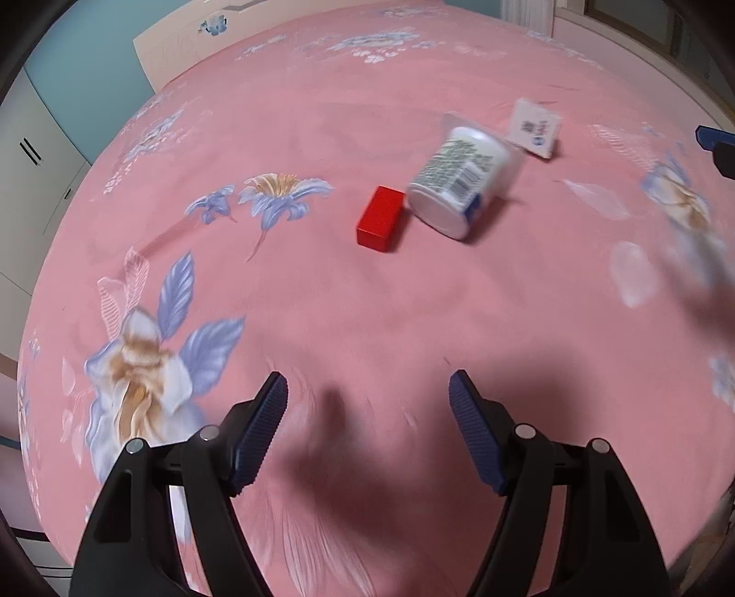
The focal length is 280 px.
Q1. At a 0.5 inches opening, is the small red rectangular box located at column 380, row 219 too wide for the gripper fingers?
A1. yes

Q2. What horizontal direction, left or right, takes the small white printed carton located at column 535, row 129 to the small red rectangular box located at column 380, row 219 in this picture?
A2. left

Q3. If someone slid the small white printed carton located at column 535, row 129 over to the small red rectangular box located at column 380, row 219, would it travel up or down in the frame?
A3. down

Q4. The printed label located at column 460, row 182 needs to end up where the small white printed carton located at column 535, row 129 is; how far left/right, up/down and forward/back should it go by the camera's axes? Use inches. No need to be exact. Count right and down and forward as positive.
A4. +4, -3, +1

